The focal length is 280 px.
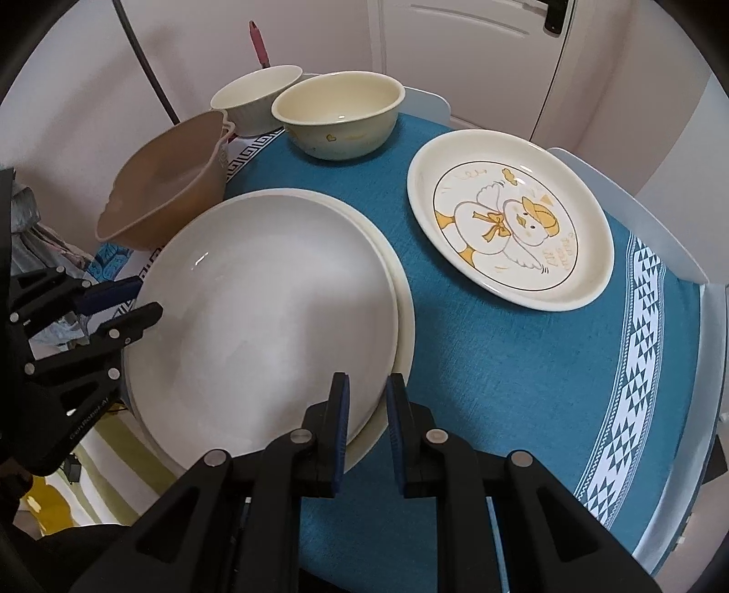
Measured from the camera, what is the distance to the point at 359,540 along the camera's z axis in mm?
123

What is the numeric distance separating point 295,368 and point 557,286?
183 millimetres

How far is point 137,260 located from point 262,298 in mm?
175

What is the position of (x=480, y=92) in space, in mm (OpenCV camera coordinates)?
(472, -898, 815)

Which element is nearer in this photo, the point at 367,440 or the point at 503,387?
the point at 367,440

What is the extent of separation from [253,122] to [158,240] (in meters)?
0.157

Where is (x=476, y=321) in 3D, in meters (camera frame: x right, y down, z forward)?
(0.069, 0.006, 0.165)

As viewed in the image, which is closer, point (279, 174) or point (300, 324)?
point (300, 324)

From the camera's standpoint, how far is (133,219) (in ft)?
0.678

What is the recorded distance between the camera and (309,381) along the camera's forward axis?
0.500 ft

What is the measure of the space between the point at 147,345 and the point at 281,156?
0.666 feet

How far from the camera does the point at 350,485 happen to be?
13.6 centimetres

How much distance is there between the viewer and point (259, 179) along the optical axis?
0.727 feet

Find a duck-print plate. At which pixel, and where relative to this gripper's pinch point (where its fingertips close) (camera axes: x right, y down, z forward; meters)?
(510, 224), offset (0.109, -0.102, 0.055)

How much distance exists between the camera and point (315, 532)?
0.413ft

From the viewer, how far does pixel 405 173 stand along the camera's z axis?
0.209 m

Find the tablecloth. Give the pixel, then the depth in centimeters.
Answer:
(524, 388), 14.8 centimeters

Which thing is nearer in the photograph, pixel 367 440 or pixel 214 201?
pixel 367 440

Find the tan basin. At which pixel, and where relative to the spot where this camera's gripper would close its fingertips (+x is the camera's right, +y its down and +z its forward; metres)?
(169, 183), offset (-0.223, -0.182, 0.107)

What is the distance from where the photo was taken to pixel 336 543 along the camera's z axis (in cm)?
12.3

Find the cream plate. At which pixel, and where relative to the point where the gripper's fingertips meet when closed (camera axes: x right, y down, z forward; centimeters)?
[406,319], offset (1.9, -3.2, 0.4)
